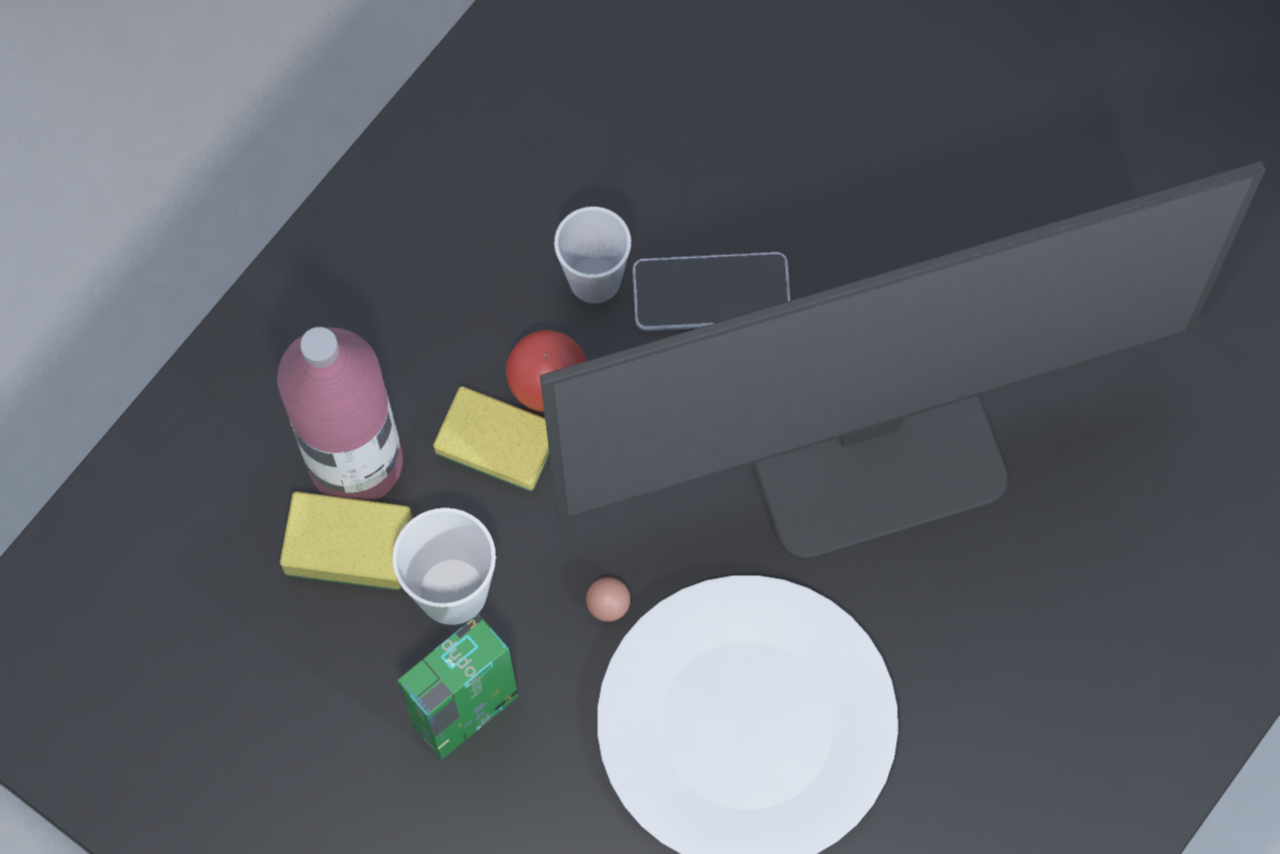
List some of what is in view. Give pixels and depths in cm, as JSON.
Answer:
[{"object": "plate", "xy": [747, 719], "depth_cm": 278.6}, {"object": "sponge", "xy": [494, 439], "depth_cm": 285.1}]

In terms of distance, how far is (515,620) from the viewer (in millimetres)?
2822

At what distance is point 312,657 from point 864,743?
0.504m

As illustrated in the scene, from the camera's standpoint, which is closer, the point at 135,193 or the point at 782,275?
the point at 782,275

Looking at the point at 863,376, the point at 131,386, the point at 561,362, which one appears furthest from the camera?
the point at 131,386

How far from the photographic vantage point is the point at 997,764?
277.5cm

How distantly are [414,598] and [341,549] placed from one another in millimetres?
120

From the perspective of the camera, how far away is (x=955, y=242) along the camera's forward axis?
2.935 m

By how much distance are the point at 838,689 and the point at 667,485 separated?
0.789 ft

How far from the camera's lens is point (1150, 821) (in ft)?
9.045

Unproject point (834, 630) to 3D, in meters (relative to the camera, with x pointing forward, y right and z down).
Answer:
(2.798, 0.175, 0.183)

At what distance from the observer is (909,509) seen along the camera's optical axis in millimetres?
2841

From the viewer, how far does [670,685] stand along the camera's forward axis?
2797 millimetres

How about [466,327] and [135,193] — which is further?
[135,193]

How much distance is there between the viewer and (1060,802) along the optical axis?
9.066ft

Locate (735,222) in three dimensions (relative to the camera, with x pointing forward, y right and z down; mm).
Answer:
(2944, 90, -194)

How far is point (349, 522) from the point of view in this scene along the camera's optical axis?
9.231ft

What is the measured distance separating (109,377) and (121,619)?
0.902 meters
